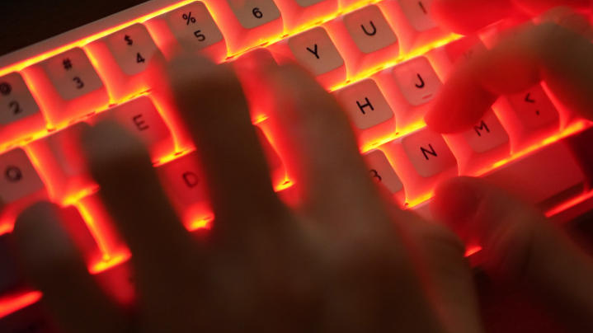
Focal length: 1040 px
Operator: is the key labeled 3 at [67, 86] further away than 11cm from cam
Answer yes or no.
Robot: yes
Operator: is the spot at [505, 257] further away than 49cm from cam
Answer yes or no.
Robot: no
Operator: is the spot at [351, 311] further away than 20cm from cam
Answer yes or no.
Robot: yes
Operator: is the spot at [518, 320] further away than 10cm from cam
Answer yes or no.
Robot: yes
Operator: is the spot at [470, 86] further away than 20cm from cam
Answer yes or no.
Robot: yes
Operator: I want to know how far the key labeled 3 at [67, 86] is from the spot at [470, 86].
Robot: 10.8cm
